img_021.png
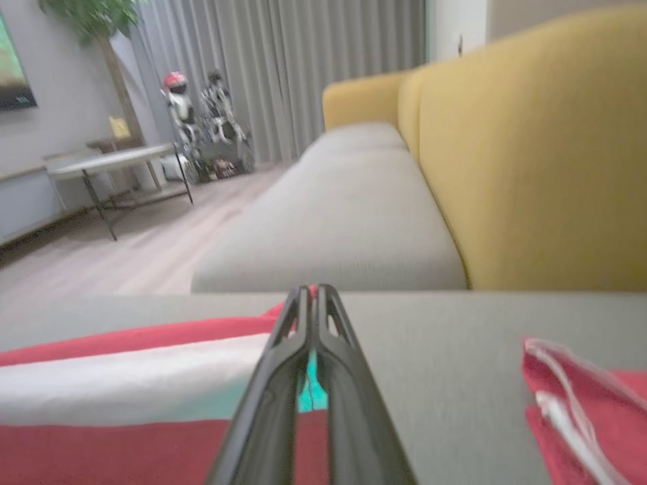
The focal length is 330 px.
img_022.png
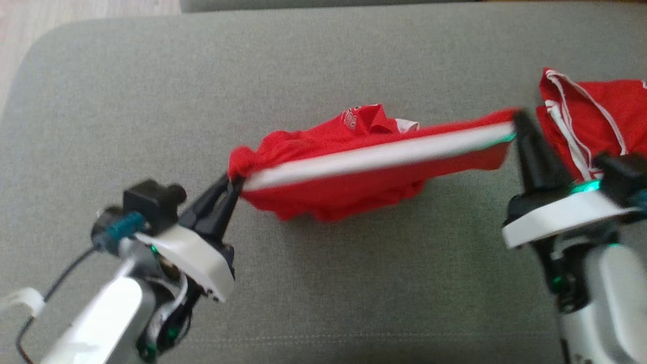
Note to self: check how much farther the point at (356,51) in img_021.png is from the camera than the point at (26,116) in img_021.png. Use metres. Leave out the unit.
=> 1.03
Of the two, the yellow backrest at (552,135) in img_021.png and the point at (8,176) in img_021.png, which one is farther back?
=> point at (8,176) in img_021.png
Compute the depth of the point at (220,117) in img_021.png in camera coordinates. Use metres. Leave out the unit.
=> 3.34
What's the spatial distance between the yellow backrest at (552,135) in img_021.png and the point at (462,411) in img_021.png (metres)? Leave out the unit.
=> 0.37
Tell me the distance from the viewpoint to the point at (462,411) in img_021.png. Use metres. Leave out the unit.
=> 0.26
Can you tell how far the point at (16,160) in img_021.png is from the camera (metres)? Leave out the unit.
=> 2.24
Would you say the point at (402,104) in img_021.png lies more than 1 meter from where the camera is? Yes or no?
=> yes
